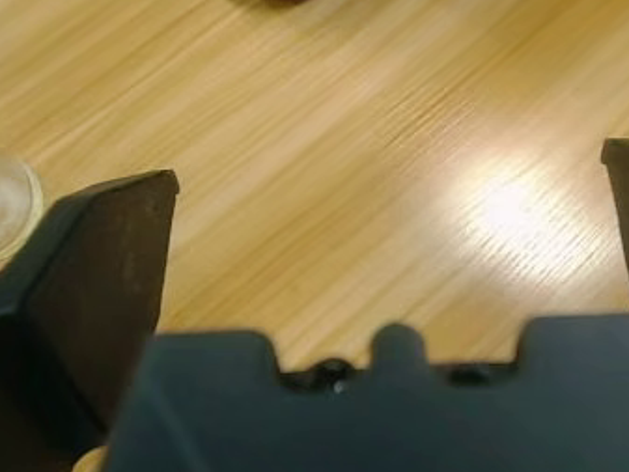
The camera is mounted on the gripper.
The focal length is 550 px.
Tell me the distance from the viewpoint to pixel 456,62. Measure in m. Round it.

Roughly 0.35m from the viewpoint.

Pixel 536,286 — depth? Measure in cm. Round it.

Maybe 33cm.

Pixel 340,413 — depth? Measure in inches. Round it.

Depth: 2in.

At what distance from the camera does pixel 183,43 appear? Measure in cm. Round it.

It's about 35cm away.

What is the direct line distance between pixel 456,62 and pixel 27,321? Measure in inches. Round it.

Approximately 13in.

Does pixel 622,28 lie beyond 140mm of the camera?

Yes

